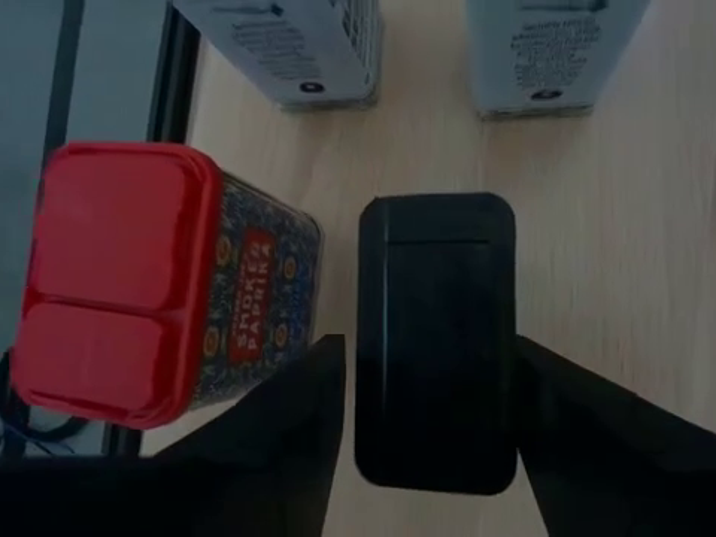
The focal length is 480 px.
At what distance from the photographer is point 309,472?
72 millimetres

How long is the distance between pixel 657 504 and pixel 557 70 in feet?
0.391

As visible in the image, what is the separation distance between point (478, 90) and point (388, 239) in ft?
0.275

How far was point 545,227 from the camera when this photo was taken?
16.6cm

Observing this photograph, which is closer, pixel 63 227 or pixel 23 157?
pixel 63 227

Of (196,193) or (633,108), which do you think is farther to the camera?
(633,108)

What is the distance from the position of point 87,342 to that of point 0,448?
1.661 m

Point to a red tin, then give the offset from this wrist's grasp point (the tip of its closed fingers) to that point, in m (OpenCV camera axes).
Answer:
[146,284], offset (-0.063, -0.017, 0.002)

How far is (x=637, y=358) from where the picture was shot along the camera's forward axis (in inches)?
6.06

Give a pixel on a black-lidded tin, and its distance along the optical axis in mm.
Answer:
[434,343], 89 mm

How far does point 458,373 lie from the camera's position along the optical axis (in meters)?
0.087

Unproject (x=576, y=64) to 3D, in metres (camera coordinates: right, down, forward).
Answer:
(0.061, -0.057, 0.131)

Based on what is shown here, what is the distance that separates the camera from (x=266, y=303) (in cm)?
14.7

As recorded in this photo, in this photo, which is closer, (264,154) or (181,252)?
(181,252)

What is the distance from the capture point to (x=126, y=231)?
0.373 ft

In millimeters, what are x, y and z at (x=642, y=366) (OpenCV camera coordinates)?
(94, 32, 153)

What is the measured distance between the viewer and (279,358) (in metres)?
0.158

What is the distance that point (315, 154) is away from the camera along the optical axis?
192 millimetres

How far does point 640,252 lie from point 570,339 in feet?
0.122
